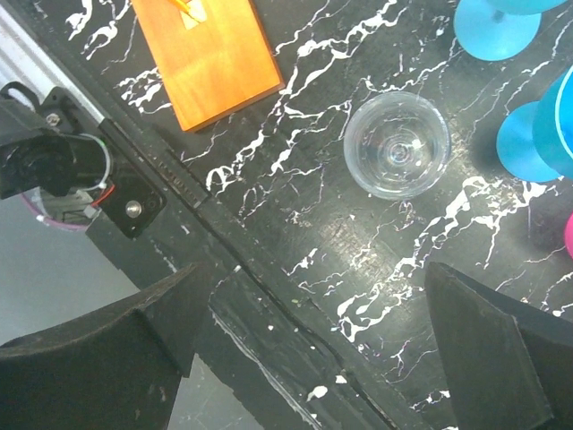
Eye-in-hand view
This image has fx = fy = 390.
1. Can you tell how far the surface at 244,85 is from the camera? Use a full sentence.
Relative to the camera, the surface at 244,85 sits at a depth of 40.0 centimetres.
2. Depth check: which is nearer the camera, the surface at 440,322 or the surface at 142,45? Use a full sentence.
Of the surface at 440,322 and the surface at 142,45, the camera is closer to the surface at 440,322.
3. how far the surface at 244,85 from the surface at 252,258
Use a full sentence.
Measured in 3D, the distance from the surface at 244,85 to the surface at 252,258 is 18.6 centimetres.
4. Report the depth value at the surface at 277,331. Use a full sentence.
Seen from the camera, the surface at 277,331 lies at a depth of 44.3 centimetres.
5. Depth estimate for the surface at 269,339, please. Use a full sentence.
The camera sees the surface at 269,339 at a depth of 44.7 centimetres.
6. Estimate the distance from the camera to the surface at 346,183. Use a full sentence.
From the viewpoint of this photo, the surface at 346,183 is 40.0 centimetres away.
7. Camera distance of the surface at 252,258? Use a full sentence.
In this image, the depth of the surface at 252,258 is roughly 44.5 centimetres.
